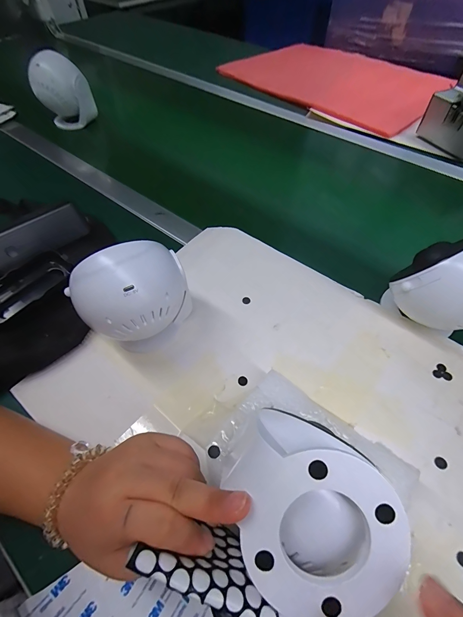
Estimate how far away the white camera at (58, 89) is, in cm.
60.1
